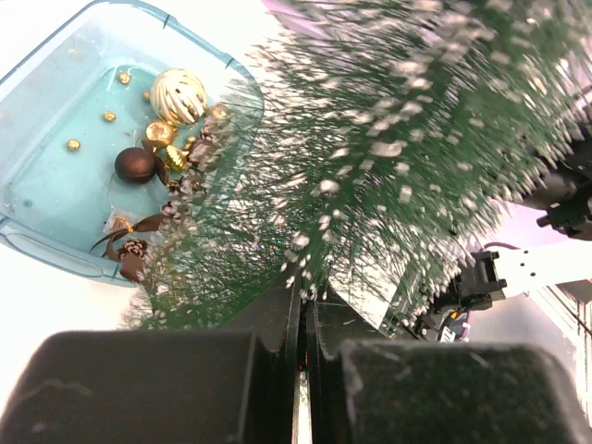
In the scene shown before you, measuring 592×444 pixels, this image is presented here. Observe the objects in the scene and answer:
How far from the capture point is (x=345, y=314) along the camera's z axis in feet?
0.29

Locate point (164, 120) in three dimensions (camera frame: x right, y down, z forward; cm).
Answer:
(-18.9, -14.1, 49.9)

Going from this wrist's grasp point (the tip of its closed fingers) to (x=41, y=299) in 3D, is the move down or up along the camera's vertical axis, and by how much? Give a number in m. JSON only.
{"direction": "down", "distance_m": 0.060}

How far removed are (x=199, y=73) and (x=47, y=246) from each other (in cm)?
33.5

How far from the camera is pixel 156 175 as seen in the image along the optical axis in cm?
47.4

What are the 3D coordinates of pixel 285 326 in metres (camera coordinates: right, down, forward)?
(-0.003, 0.023, 0.081)

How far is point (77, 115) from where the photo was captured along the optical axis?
460 millimetres

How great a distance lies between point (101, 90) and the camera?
0.49m

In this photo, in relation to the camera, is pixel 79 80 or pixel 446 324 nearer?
pixel 79 80

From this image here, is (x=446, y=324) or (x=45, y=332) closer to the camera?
(x=45, y=332)

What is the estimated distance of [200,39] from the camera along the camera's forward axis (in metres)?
0.52

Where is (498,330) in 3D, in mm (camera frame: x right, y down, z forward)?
(419, 229, 760)

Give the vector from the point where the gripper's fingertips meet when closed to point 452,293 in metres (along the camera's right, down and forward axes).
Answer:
(0.257, 0.101, 0.461)

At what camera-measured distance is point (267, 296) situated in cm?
10.2

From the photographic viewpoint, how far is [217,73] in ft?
1.77

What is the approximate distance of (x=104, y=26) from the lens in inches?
18.27

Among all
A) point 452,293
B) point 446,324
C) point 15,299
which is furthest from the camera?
point 446,324

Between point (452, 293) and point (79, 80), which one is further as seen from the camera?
point (452, 293)

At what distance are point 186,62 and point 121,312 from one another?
364mm

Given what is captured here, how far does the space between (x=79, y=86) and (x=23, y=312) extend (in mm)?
289

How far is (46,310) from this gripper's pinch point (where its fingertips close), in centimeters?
34.8

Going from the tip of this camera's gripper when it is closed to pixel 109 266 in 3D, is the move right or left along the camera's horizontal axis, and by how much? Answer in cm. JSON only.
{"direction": "left", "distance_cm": 18.1}

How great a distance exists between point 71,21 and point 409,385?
1.760ft

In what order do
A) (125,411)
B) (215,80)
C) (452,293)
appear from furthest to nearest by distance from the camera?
(452,293), (215,80), (125,411)

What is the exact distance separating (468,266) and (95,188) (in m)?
0.55

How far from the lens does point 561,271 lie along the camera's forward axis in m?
0.51

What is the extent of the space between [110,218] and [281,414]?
0.42m
